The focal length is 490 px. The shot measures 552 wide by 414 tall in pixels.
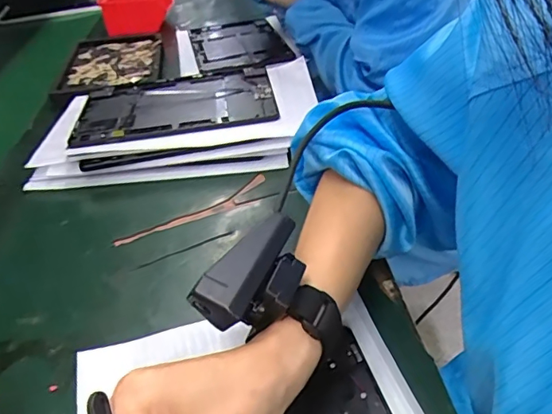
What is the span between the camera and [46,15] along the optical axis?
1153 mm

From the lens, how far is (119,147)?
1.745 ft

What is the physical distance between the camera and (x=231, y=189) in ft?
1.648

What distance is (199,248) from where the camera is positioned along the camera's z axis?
426 mm

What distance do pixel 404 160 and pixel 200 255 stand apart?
193 millimetres

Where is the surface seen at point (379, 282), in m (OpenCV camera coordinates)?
(0.081, 0.059, 0.383)

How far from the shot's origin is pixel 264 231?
0.922 ft

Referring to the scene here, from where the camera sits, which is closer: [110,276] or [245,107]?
[110,276]

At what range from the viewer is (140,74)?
756 mm

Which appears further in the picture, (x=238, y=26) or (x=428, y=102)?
(x=238, y=26)

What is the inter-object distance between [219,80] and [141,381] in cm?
50.4

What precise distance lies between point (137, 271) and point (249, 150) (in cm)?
18.8

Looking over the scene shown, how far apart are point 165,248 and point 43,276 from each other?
103 millimetres

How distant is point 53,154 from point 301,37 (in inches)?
16.22

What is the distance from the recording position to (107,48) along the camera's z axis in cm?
84.8

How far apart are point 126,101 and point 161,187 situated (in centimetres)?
16.1

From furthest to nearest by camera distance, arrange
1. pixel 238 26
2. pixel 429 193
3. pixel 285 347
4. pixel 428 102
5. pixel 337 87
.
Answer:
pixel 238 26 → pixel 337 87 → pixel 429 193 → pixel 428 102 → pixel 285 347

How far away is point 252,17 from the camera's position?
1000mm

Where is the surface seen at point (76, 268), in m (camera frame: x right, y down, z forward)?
(-0.171, 0.053, 0.420)

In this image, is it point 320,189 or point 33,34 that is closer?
point 320,189

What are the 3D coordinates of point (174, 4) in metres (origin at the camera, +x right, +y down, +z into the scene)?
(-0.216, -0.431, 1.042)

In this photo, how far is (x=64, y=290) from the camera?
1.304 feet

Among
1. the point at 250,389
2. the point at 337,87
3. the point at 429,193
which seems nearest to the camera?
the point at 250,389
